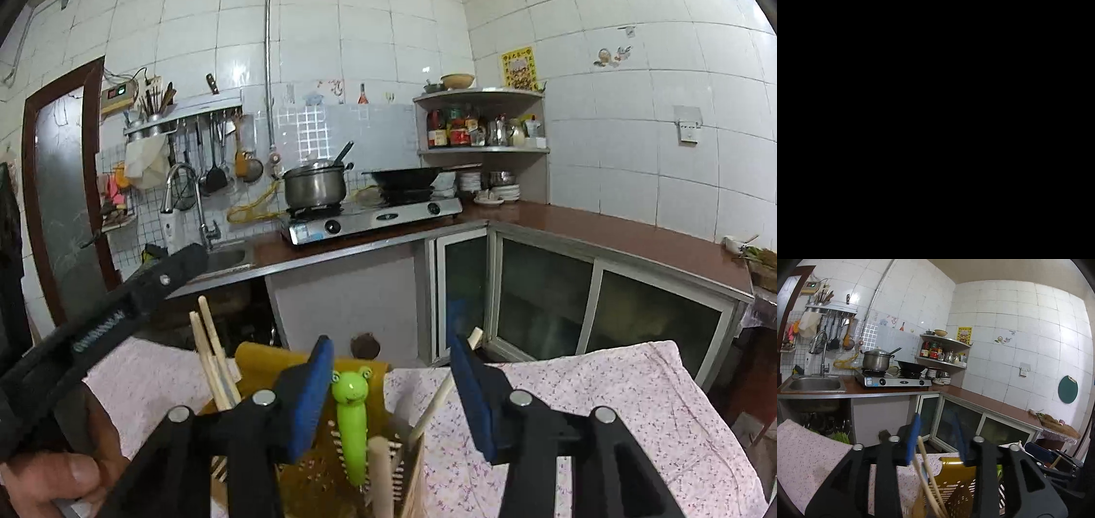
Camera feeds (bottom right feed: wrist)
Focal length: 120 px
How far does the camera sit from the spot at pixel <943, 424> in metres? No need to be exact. ~1.4 m.
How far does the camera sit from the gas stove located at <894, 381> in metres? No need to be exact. ~0.9 m.
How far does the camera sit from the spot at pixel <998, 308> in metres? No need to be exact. ~1.4 m.
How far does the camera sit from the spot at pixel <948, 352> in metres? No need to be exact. ~1.6 m.
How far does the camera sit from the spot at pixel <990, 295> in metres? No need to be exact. ~1.4 m.
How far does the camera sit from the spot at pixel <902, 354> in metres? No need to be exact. ~1.5 m.
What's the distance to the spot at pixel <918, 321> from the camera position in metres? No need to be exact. ~1.5 m.
